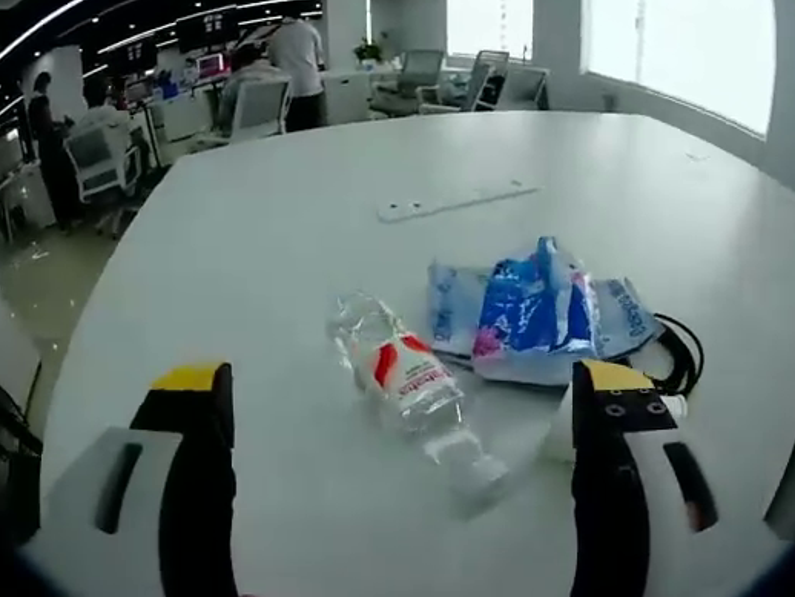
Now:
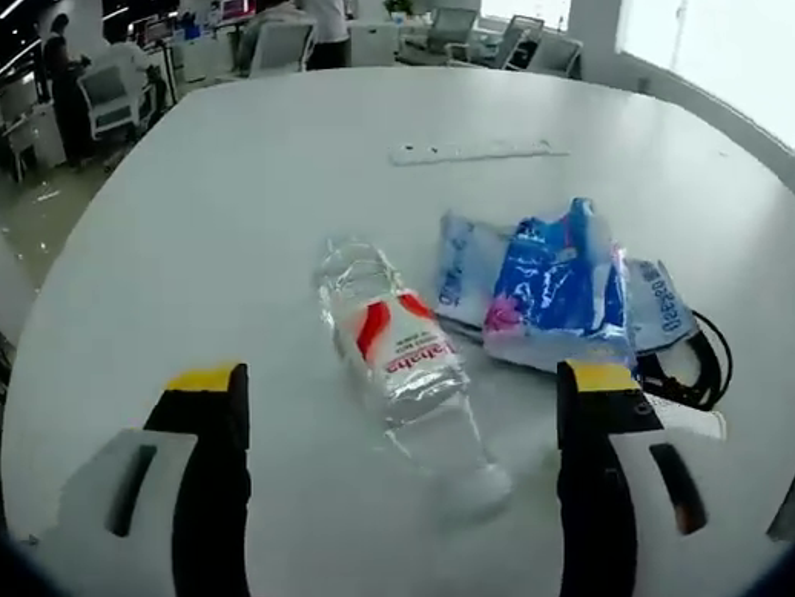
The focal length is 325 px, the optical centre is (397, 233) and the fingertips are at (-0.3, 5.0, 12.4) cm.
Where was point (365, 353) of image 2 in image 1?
[382, 383]
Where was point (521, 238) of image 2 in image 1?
[497, 278]
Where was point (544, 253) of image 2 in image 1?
[517, 289]
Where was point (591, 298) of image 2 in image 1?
[555, 320]
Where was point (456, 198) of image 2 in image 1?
[440, 247]
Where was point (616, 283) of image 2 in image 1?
[582, 304]
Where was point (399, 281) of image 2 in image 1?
[401, 326]
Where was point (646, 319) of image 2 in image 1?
[614, 330]
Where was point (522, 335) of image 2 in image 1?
[503, 357]
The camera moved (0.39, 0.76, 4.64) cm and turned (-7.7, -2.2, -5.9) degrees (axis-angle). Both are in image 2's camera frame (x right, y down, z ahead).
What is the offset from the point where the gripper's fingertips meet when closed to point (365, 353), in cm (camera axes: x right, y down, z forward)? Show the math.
Same point in image 1: (382, 383)
Lens distortion: too large to triangulate
Estimated depth ≈ 13.9 cm
Right of the camera ≈ -1.4 cm
Down from the camera ≈ 5.4 cm
Offset = (right, down, depth) - fingertips = (-1.4, 5.4, 13.9) - (-0.3, 5.0, 12.4) = (-1.1, 0.4, 1.5) cm
Between the fingers? maybe
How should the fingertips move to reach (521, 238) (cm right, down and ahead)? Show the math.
Same point in image 1: (497, 278)
Lens distortion: too large to triangulate
Estimated depth ≈ 23.0 cm
Right of the camera ≈ 9.2 cm
Down from the camera ≈ 0.4 cm
Offset = (right, down, depth) - fingertips = (9.2, 0.4, 23.0) - (-0.3, 5.0, 12.4) = (9.5, -4.6, 10.6) cm
Between the fingers? no
